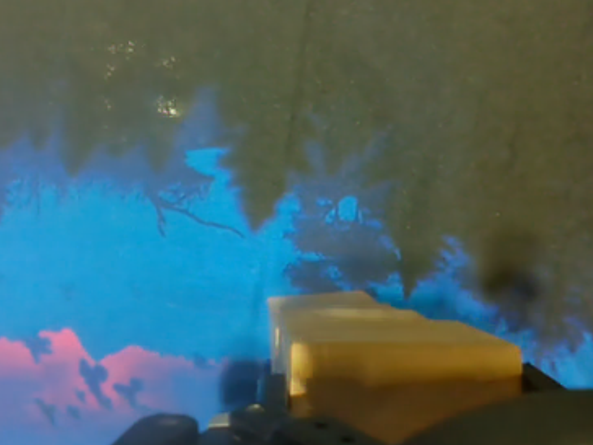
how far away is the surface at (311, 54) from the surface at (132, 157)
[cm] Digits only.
11.9
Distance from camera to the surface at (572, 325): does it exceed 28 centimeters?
Yes
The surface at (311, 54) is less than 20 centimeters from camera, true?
No
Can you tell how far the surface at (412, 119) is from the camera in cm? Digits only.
43.3
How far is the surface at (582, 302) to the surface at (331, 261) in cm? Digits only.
15.4
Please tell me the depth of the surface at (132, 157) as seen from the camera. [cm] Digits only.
41.8
